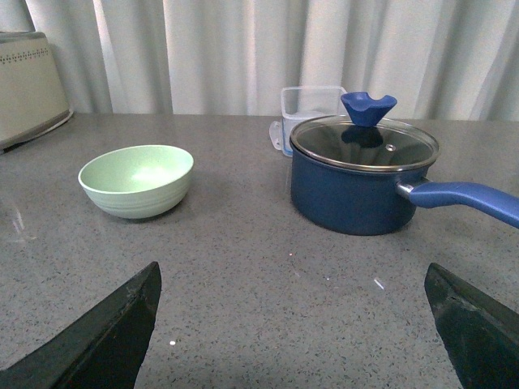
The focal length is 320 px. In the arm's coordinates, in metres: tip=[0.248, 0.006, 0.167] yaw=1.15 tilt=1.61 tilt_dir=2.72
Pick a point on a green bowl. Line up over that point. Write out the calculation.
Green bowl: at (138, 181)
Going straight down, the gripper lands: below the image
Gap right in the image ≈ -0.183 m
Gap up in the image ≈ 0.335 m
Image right, in the arm's axes = (cos(yaw), sin(yaw)) = (cos(1.15), sin(1.15)) = (0.408, 0.913)
Image up, in the arm's axes = (-sin(yaw), cos(yaw)) = (-0.913, 0.408)
Move = gap right · image right + gap up · image up = -0.183 · (0.408, 0.913) + 0.335 · (-0.913, 0.408) = (-0.381, -0.030) m
Target = tip + move = (0.248, 0.006) + (-0.381, -0.030) = (-0.133, -0.024) m
Distance to move = √((-0.381)² + (-0.030)²) = 0.382 m
Already lined up (within 0.02 m)? 0.382 ≥ 0.02, so no
